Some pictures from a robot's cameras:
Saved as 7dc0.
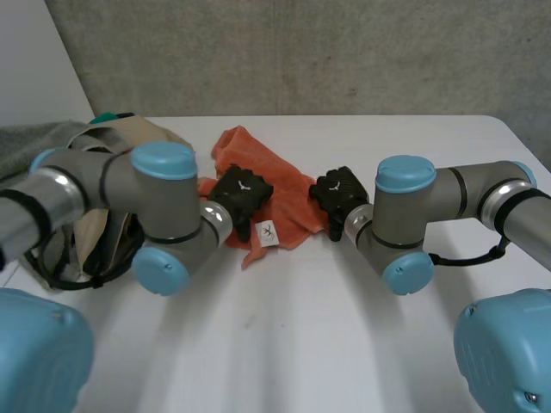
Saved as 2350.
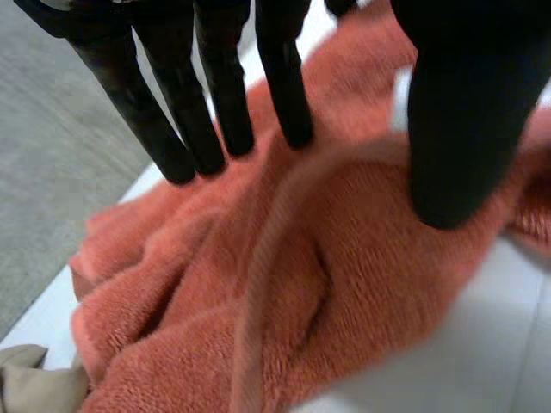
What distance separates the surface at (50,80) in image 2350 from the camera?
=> Approximately 18.4 in
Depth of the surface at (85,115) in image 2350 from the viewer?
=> Approximately 19.6 in
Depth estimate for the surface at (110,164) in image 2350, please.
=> Approximately 20.6 in
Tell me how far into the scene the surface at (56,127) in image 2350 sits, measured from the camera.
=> Approximately 18.7 in
